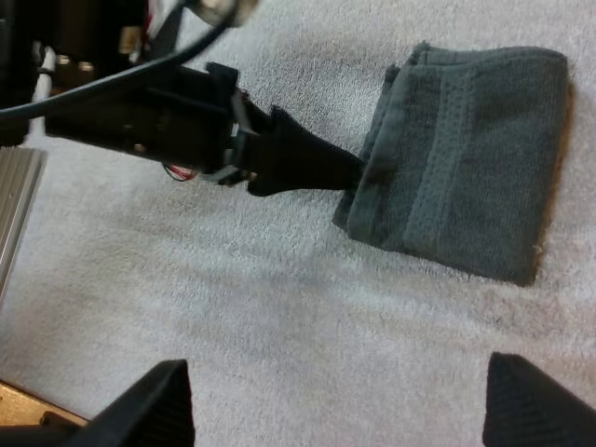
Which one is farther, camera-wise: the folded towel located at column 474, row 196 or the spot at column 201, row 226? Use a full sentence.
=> Comparing the folded towel located at column 474, row 196 with the spot at column 201, row 226, the object at greater depth is the spot at column 201, row 226.
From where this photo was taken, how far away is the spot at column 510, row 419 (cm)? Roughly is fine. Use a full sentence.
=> The distance from the camera to the spot at column 510, row 419 is 10 centimeters.
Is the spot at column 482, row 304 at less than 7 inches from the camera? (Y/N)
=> N
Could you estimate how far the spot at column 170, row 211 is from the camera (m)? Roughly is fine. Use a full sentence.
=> The distance from the camera to the spot at column 170, row 211 is 0.55 meters.
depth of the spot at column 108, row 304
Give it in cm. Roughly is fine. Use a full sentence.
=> The spot at column 108, row 304 has a depth from the camera of 56 centimeters.
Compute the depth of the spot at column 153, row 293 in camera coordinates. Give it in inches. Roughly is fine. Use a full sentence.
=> From the lens, the spot at column 153, row 293 is about 21 inches away.
